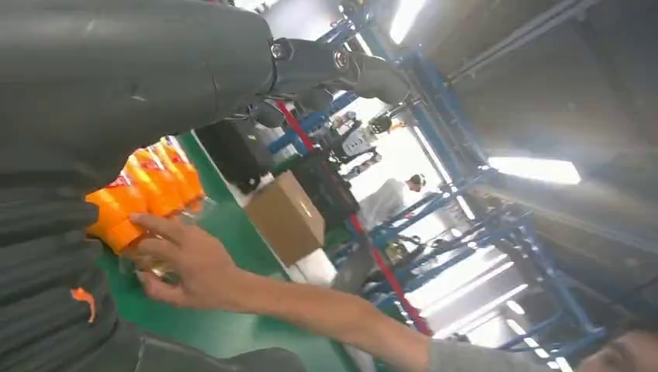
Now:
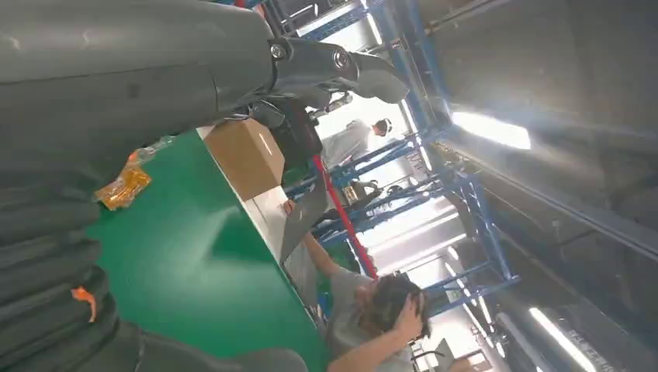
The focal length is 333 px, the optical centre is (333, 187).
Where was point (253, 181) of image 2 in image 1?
[294, 245]
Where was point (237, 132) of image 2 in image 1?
[275, 197]
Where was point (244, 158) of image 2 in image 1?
[283, 222]
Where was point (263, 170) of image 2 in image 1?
[304, 232]
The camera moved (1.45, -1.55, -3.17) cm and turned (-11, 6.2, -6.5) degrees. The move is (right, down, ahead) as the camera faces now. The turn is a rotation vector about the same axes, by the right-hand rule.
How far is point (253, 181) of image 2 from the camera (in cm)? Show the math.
Same point in image 1: (294, 245)
Lens distortion: small
Corrected for the turn = (294, 245) rotated by (11, -6.2, 6.5) degrees = (255, 174)
Disparity in y = 174 − 181 = -7 px, too small to triangulate
Estimated depth ≈ 89.1 cm
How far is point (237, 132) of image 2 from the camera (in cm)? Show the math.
Same point in image 1: (275, 197)
Lens distortion: small
Corrected for the turn = (275, 197) rotated by (11, -6.2, 6.5) degrees = (239, 123)
Disparity in y = 123 − 132 = -9 px, too small to triangulate
Estimated depth ≈ 85.1 cm
